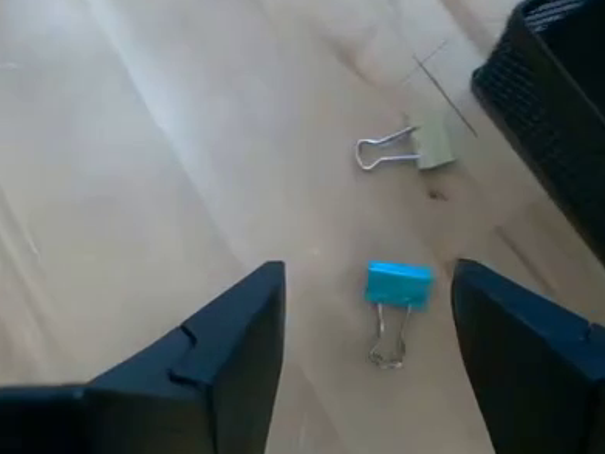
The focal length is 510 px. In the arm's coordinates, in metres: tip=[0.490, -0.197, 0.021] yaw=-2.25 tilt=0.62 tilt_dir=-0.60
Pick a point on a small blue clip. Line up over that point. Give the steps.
Small blue clip: at (399, 282)
Spot straight below the gripper: (375, 288)
Error right in the image ≈ 0.007 m
Error up in the image ≈ 0.001 m
Image right, in the arm's axes = (cos(yaw), sin(yaw)) = (cos(-2.25), sin(-2.25)) = (-0.628, -0.778)
Image up, in the arm's axes = (-sin(yaw), cos(yaw)) = (0.778, -0.628)
Move = error right × image right + error up × image up = 0.007 × (-0.628, -0.778) + 0.001 × (0.778, -0.628) = (-0.004, -0.006) m
Target = tip + move = (0.490, -0.197) + (-0.004, -0.006) = (0.486, -0.203) m
Length of the move = √((-0.004)² + (-0.006)²) = 0.007 m
Lined up before moving (within 0.02 m)? 0.007 < 0.02, so yes
